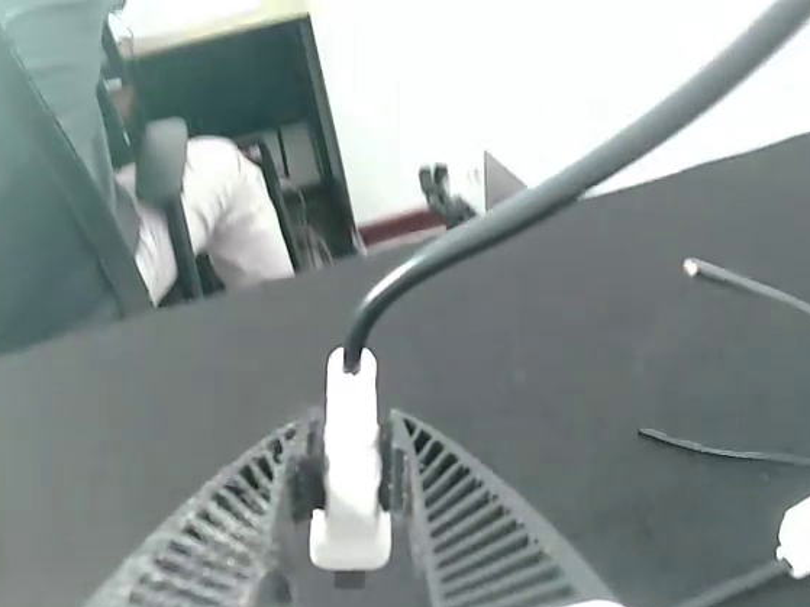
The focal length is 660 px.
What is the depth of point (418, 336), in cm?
38.6
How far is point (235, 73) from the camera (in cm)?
135.2
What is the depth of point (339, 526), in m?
0.130
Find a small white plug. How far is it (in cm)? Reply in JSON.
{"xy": [352, 494], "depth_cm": 12.8}
